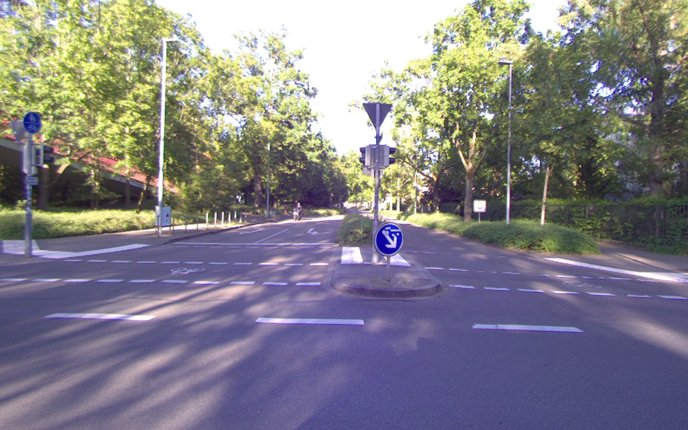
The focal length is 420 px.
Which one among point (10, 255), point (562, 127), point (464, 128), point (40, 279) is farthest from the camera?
point (464, 128)

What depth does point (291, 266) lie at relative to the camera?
1049cm

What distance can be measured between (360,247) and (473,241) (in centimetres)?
782

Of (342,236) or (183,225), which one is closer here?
(342,236)

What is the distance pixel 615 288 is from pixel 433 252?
18.7 ft

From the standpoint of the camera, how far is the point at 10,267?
31.4ft

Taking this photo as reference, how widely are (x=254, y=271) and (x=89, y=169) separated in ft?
63.3

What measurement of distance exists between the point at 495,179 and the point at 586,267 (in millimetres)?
33533

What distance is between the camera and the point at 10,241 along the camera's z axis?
43.7ft

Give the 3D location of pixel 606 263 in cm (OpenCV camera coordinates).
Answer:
(813, 143, 1310)

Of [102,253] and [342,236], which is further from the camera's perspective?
[342,236]

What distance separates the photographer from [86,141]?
19.9m

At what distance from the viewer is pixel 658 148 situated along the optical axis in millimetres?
19435

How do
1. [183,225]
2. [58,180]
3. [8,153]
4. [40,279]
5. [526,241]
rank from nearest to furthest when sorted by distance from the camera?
[40,279]
[526,241]
[183,225]
[8,153]
[58,180]

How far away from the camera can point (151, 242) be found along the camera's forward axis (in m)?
15.1

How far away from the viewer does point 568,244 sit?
16.1m

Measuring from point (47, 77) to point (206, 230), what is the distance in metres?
9.30

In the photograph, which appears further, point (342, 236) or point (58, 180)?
point (58, 180)

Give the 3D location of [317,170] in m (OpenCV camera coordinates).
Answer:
(-4.53, -7.28, 71.77)

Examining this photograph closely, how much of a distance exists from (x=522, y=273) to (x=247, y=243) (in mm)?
9158

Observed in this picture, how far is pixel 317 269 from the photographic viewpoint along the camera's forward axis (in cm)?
984

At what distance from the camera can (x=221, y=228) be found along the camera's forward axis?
23.1m

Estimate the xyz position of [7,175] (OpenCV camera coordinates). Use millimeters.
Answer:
(-22657, -2561, 28396)
